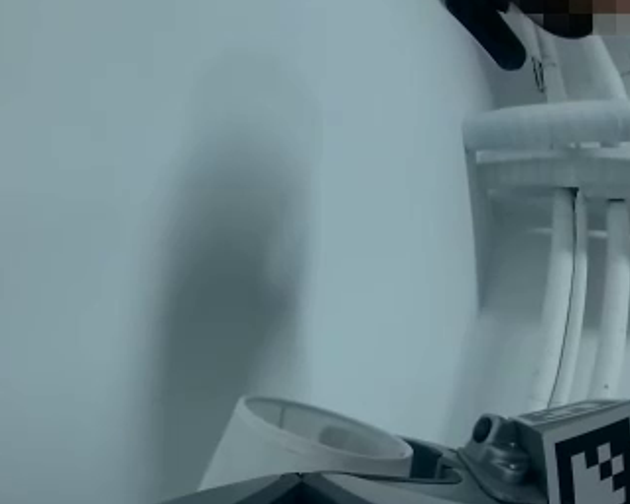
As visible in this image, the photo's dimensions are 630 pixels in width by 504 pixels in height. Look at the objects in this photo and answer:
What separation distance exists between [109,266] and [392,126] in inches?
22.65

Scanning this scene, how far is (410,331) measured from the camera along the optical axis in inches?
26.14

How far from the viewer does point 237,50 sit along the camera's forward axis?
35.2 centimetres

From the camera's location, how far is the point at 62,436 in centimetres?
18.9

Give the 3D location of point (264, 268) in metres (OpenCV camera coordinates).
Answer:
(-0.064, 0.020, 0.375)

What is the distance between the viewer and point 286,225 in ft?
1.32

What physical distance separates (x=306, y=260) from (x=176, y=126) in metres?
0.24

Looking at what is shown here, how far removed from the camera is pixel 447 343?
2.807 feet

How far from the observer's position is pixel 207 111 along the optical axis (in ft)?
1.06

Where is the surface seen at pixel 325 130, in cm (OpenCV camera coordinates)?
(1.8, -18.9, 46.3)

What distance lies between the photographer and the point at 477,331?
1.07m

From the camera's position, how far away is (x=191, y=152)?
12.20 inches

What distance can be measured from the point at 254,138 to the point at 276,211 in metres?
0.10

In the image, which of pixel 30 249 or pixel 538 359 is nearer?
pixel 30 249

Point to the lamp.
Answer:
[312, 438]

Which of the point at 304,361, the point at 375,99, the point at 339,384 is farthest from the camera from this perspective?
the point at 375,99

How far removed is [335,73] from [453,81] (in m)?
0.66

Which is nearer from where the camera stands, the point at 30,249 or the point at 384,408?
the point at 30,249
